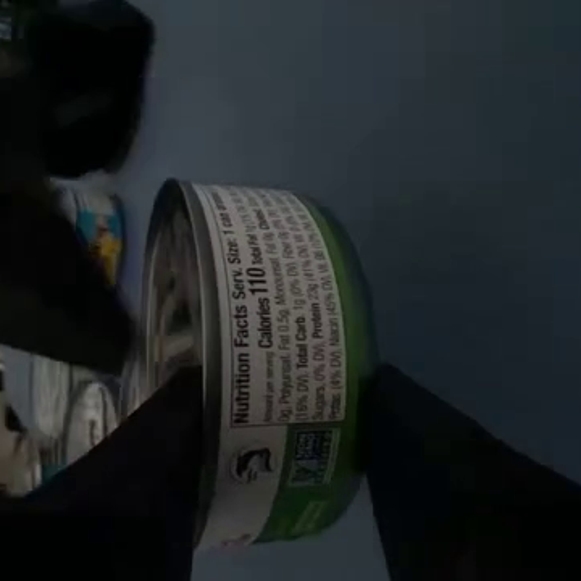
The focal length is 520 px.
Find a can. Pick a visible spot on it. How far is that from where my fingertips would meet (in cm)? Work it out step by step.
Where the fingertips would meet: pixel (271, 383), depth ≈ 10.9 cm
Can: pixel (255, 296), depth ≈ 9.6 cm
Forward = object depth - fingertip depth = 9.6 - 10.9 = -1.3 cm
Right of the fingertips ≈ -0.4 cm
Down from the fingertips ≈ -1.8 cm
Straight-line distance = √(forward² + right² + down²) = √((-1.3)² + (-0.4)² + (-1.8)²) = 2.3 cm
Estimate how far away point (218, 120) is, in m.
0.26
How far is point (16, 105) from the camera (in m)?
0.14
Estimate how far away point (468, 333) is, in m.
0.15
